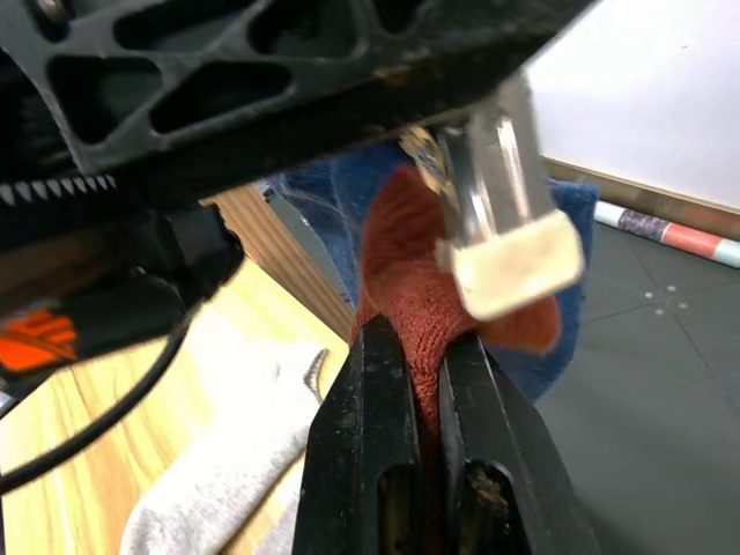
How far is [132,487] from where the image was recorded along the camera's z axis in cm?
34.0

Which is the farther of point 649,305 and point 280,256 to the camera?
point 649,305

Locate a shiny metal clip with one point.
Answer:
(497, 213)

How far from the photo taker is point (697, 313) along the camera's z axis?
877 millimetres

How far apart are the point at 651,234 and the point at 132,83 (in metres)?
1.117

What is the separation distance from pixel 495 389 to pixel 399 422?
0.60 inches

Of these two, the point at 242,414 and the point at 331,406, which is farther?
the point at 242,414

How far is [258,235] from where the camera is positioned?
1.480ft

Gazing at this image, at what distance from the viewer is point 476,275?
6.4 cm

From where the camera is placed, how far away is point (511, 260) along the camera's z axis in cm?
6.4

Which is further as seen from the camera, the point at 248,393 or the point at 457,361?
the point at 248,393

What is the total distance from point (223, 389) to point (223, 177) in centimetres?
33.4

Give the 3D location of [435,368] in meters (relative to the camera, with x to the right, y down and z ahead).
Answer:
(0.010, 0.015, 0.070)

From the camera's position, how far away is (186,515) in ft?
0.965

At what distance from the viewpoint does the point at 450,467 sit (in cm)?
6.2

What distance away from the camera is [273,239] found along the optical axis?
46.1cm

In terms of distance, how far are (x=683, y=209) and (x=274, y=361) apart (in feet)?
3.143

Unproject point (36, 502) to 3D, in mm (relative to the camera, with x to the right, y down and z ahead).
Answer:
(-279, 192, 373)
